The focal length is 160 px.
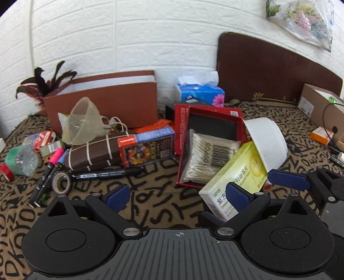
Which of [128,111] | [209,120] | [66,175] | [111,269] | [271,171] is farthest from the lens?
[128,111]

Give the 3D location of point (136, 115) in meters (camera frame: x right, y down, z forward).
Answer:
(-0.094, -0.069, 0.344)

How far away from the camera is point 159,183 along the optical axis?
24.3 cm

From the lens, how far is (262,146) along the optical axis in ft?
0.70

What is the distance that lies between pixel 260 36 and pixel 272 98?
252mm

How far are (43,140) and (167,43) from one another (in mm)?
433

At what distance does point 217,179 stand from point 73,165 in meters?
0.23

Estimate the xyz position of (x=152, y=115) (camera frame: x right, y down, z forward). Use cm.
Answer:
(-5.9, -7.0, 35.3)

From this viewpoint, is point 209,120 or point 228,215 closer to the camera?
point 228,215

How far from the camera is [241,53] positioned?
0.44 m

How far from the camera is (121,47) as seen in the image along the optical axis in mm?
391

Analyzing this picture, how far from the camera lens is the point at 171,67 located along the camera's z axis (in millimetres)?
460

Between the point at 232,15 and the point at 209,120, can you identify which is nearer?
the point at 209,120

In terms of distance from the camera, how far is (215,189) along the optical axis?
0.582 ft

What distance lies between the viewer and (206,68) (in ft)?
1.57

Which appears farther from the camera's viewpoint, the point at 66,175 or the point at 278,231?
the point at 66,175

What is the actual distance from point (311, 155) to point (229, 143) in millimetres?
276

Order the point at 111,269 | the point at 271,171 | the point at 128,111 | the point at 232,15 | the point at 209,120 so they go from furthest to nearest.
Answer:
the point at 232,15
the point at 128,111
the point at 209,120
the point at 271,171
the point at 111,269

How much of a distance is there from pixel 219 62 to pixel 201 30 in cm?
12.1

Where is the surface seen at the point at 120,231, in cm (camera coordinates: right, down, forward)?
(-2.5, 3.6, 5.8)

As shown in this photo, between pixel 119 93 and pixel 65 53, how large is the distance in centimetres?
30.7

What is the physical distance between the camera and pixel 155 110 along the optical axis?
1.145 feet

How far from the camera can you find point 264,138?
217 millimetres
